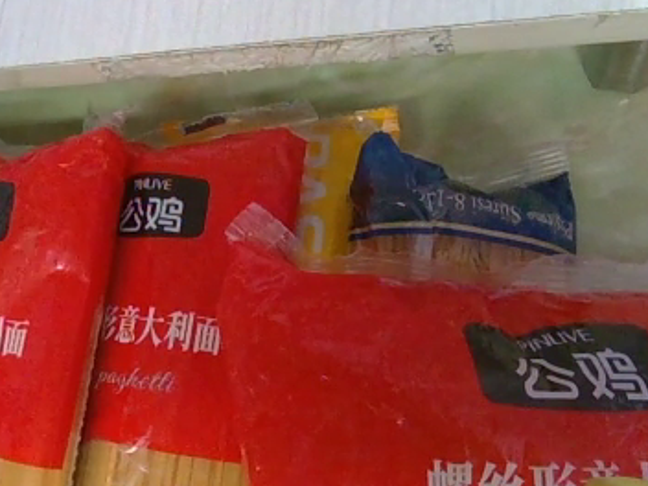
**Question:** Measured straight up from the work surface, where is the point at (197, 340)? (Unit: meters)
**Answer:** Measured up from the work surface, the point at (197, 340) is at 0.053 metres.

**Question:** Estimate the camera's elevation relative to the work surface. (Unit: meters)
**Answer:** The camera is 0.252 metres above the work surface.

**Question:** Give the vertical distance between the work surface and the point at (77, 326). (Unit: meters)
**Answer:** Measured up from the work surface, the point at (77, 326) is at 0.061 metres.

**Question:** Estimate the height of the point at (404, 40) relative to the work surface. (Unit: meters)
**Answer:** Measured up from the work surface, the point at (404, 40) is at 0.059 metres.

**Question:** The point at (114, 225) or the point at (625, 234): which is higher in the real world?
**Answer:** Of the point at (114, 225) and the point at (625, 234), the point at (114, 225) is higher.

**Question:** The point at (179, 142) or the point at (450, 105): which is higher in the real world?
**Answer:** Of the point at (179, 142) and the point at (450, 105), the point at (179, 142) is higher.

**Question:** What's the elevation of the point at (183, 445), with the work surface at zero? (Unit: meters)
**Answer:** Measured up from the work surface, the point at (183, 445) is at 0.053 metres.

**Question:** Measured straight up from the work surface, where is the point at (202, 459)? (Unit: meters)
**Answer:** The point at (202, 459) is 0.051 metres above the work surface.

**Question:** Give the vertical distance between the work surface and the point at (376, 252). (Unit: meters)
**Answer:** Measured up from the work surface, the point at (376, 252) is at 0.040 metres.

